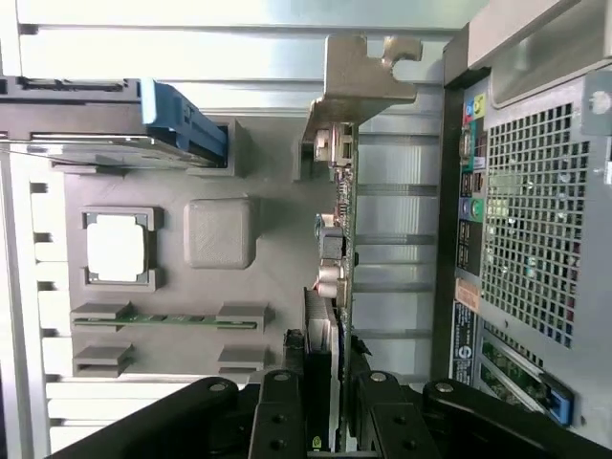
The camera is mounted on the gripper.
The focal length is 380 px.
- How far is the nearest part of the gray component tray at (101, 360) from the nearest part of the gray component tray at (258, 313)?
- 7.9 cm
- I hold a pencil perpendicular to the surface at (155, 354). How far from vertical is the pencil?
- 1°
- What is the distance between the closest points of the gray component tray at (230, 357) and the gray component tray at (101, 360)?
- 7.2 cm
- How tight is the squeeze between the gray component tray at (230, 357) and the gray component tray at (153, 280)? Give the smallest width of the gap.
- 7.1 cm
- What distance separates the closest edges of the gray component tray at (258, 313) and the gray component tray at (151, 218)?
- 7.7 cm
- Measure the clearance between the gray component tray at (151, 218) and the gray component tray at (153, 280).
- 2.9 cm
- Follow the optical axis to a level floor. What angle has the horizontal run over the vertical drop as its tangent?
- 6°
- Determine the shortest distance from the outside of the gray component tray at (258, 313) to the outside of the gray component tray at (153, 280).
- 5.1 cm
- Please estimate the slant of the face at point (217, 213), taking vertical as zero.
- 83°
